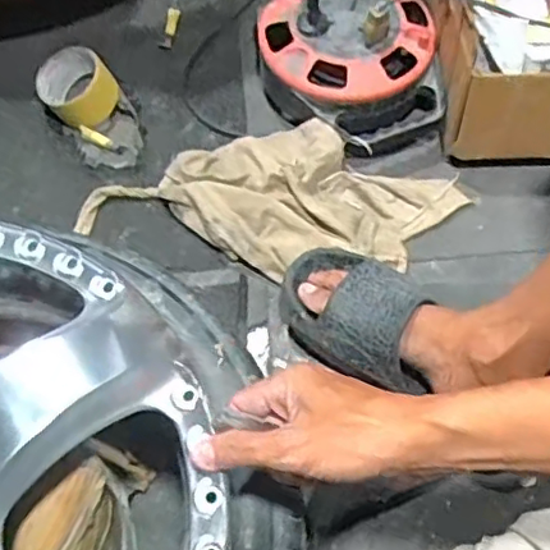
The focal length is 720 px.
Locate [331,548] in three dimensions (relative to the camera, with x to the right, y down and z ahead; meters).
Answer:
(0.051, 0.247, 0.647)

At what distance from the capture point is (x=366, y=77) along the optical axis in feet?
2.635

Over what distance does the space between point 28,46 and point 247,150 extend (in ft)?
1.146

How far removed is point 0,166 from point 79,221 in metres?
0.134

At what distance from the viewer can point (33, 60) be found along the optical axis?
0.930 m

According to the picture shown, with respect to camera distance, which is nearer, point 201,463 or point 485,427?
point 485,427

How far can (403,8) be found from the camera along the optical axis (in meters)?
0.826

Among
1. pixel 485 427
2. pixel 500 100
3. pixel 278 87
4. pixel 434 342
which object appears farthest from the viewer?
pixel 278 87

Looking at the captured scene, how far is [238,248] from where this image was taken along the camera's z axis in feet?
2.520

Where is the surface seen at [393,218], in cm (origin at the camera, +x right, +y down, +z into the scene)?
(13.3, -6.4, 80.1)

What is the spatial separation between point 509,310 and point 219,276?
1.070 ft

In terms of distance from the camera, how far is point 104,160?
33.92 inches

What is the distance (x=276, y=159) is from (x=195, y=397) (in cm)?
37.9

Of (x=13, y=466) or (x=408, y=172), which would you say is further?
(x=408, y=172)

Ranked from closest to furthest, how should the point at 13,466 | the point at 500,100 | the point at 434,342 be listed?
1. the point at 13,466
2. the point at 434,342
3. the point at 500,100

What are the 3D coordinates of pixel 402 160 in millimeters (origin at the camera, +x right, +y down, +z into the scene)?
(149, -134, 834)

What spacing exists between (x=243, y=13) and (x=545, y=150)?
439 millimetres

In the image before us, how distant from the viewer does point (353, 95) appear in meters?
0.805

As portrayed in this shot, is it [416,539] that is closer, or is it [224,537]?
[224,537]

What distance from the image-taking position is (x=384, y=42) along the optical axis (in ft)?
2.727

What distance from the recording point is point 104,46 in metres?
0.922

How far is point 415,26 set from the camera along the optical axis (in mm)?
831

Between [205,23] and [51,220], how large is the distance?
1.145ft
